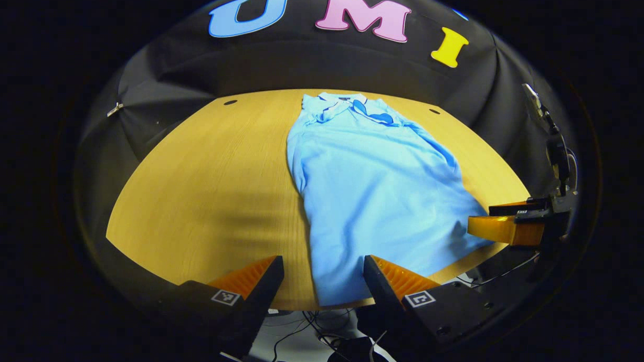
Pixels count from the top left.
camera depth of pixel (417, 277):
8.3 centimetres.
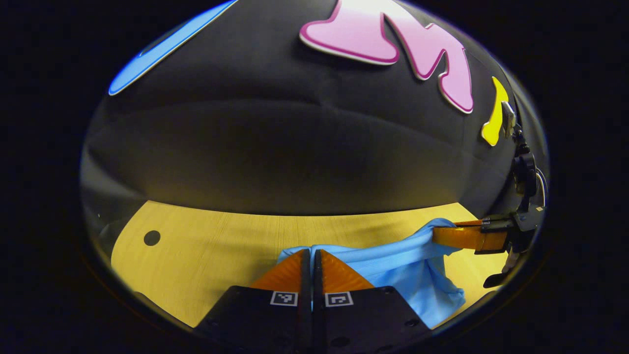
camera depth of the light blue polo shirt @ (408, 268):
17.9 centimetres.
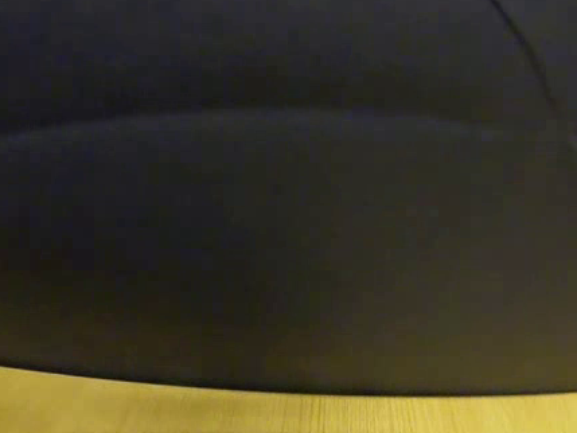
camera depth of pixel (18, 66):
16.1 centimetres.
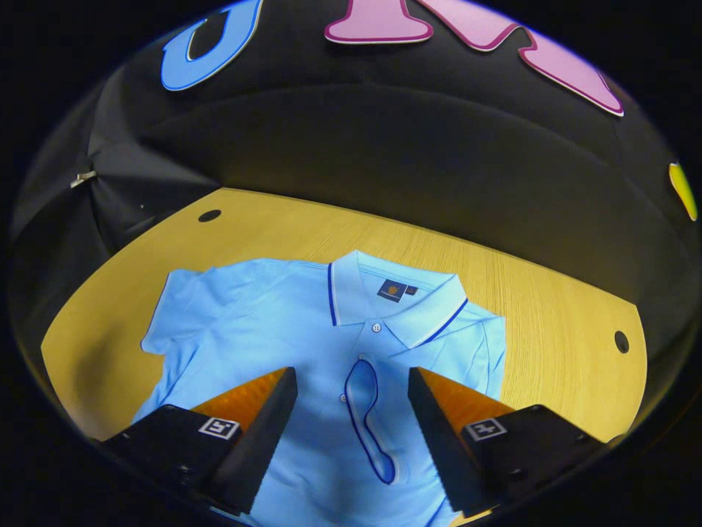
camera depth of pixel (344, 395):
17.2 centimetres.
